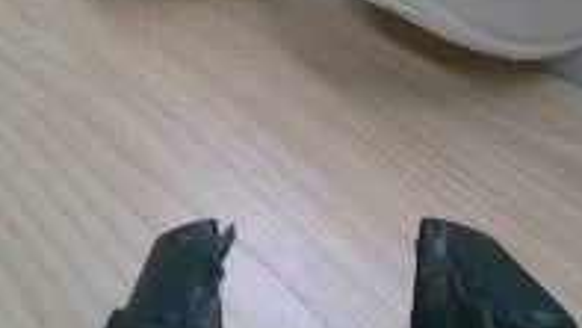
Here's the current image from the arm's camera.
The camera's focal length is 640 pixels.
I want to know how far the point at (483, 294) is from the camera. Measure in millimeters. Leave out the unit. 79
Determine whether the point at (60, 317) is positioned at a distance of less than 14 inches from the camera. yes
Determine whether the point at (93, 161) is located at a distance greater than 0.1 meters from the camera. yes
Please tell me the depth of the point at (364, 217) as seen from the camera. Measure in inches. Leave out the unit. 6.6
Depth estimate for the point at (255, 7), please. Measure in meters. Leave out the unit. 0.229
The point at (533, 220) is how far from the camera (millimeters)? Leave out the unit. 165
